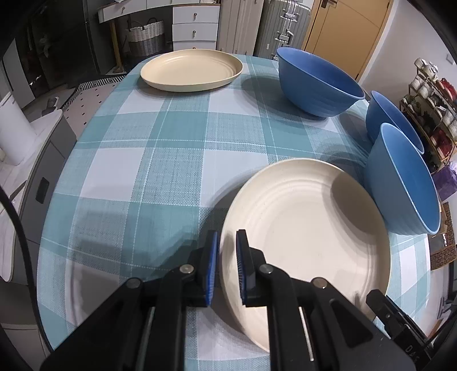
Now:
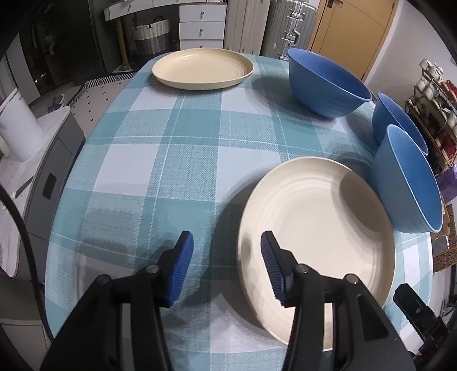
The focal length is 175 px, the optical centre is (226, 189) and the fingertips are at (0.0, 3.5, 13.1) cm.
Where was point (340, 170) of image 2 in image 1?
[331, 172]
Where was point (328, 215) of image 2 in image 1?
[318, 218]
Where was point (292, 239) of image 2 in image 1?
[280, 244]
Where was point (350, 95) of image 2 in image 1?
[343, 94]
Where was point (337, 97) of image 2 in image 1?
[329, 96]
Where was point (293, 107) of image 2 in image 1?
[283, 107]
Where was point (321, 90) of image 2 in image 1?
[312, 89]
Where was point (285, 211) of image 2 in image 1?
[273, 215]
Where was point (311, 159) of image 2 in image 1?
[300, 160]
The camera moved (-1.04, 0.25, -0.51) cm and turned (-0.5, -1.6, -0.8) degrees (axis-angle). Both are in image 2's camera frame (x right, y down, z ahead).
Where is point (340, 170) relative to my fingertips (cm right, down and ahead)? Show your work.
Match in image 1: (331, 172)
Lens distortion: too large to triangulate
Estimated depth ≈ 17.7 cm
Right of the camera ≈ 13.6 cm
Down from the camera ≈ -2.2 cm
Offset = (right, down, depth) − fingertips = (13.6, -2.2, 17.7) − (0.0, 3.5, 13.1) = (13.6, -5.7, 4.6) cm
Between the fingers? no
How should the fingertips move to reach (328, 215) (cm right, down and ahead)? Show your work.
Match in image 1: (318, 218)
Lens distortion: too large to triangulate
Estimated depth ≈ 16.8 cm
Right of the camera ≈ 11.1 cm
Down from the camera ≈ 2.9 cm
Offset = (right, down, depth) − fingertips = (11.1, 2.9, 16.8) − (0.0, 3.5, 13.1) = (11.1, -0.6, 3.7) cm
Between the fingers? no
